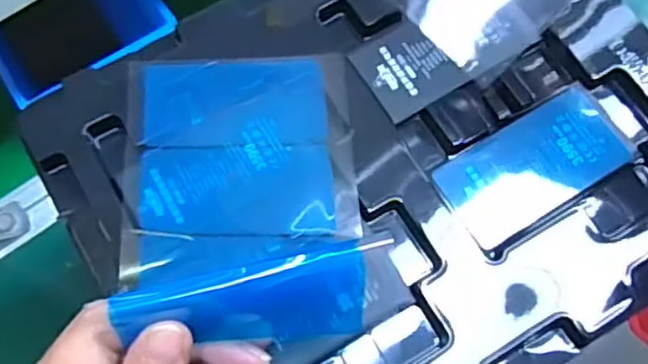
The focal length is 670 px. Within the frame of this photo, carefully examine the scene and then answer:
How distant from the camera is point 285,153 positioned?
1.004 ft

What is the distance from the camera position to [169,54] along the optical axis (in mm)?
312

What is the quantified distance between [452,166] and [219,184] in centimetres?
10.6

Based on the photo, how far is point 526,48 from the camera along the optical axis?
1.072 ft

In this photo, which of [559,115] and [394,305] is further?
[559,115]

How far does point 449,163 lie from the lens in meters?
0.31

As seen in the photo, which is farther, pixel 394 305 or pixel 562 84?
pixel 562 84

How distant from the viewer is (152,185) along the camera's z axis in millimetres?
296

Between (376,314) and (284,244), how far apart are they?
49mm

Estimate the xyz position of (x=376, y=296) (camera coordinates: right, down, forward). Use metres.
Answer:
(0.022, 0.049, 0.285)

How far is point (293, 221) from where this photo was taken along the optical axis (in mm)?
291

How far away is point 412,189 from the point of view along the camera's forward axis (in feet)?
0.99

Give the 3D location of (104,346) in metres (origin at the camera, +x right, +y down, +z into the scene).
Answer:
(-0.072, 0.054, 0.217)

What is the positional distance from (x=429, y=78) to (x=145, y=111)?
0.444ft

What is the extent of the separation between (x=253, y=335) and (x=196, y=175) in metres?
0.08

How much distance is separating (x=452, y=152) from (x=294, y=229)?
0.08 metres

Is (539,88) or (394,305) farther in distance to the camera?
(539,88)

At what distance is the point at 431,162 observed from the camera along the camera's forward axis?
308mm

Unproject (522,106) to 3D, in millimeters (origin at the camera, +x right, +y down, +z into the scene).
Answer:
(94, -36, 318)

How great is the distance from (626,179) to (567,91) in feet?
0.17

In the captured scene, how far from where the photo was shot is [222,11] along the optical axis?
32.9 centimetres
